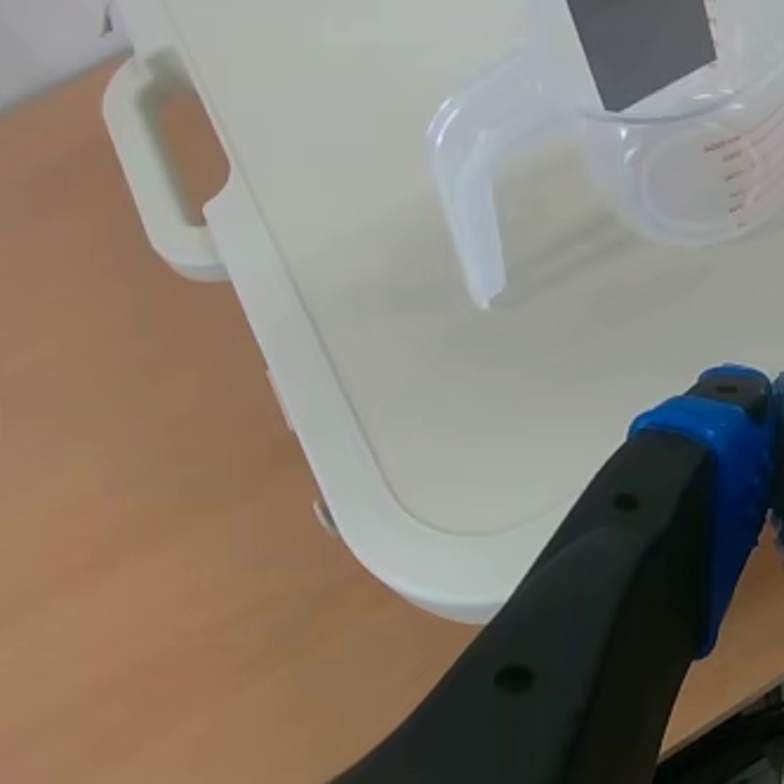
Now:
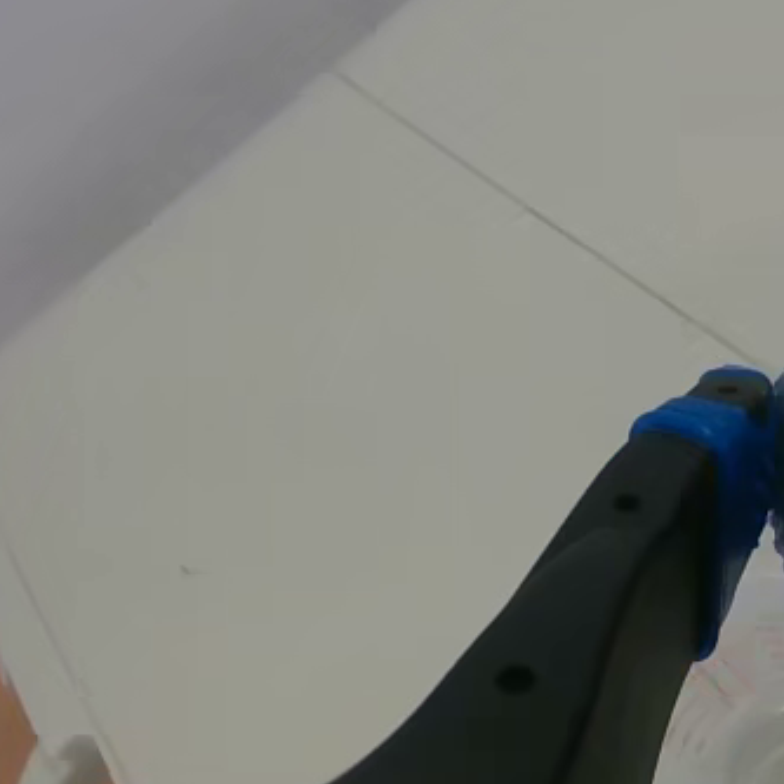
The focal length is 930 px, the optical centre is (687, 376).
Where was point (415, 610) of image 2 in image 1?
[446, 20]
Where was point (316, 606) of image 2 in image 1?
[370, 5]
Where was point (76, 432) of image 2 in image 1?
out of view
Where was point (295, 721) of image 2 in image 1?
[338, 69]
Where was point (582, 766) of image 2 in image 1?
on the gripper
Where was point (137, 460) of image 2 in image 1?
out of view
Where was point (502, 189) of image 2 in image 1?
out of view
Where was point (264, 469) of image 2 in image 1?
out of view
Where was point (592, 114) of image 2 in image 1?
out of view
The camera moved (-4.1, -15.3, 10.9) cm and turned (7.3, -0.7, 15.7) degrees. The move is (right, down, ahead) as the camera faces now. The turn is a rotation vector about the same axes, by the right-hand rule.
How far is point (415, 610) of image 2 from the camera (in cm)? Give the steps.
Same point in image 1: (446, 20)
Lens distortion: small
With the camera's turn undone = (446, 20) rotated by (-7.3, 0.7, -15.7) degrees = (398, 223)
Shift in y = 223 - 610 = -387 px
Pixels from centre = 223 - 376 = -153 px
Depth = (focal length × move down - pixels from centre × move ahead) / shift = (930 × (-15.3) - (-153) × 10.9) / (-387) = (-14229 - (-1667.7)) / (-387) = -12561.3 / (-387) = 32.5 cm
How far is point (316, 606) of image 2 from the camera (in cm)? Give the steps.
Same point in image 1: (370, 5)
Lens distortion: small
With the camera's turn undone = (370, 5) rotated by (-7.3, 0.7, -15.7) degrees = (324, 229)
Shift in y = 229 - 606 = -377 px
Pixels from centre = 229 - 376 = -147 px
Depth = (focal length × move down - pixels from centre × move ahead) / shift = (930 × (-15.3) - (-147) × 10.9) / (-377) = (-14229 - (-1602.3)) / (-377) = -12626.7 / (-377) = 33.5 cm
